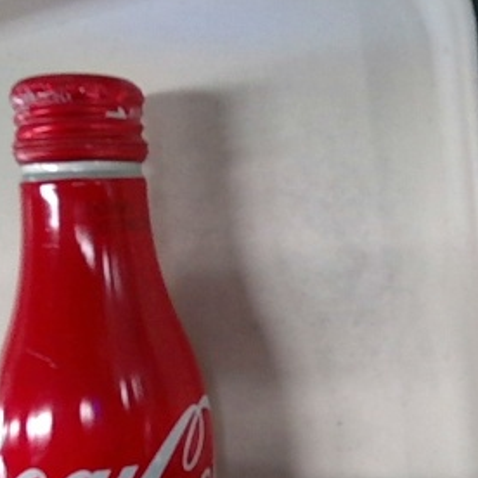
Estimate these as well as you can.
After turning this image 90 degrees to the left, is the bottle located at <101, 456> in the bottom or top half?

Bottom.

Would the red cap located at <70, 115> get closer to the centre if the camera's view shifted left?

Yes.

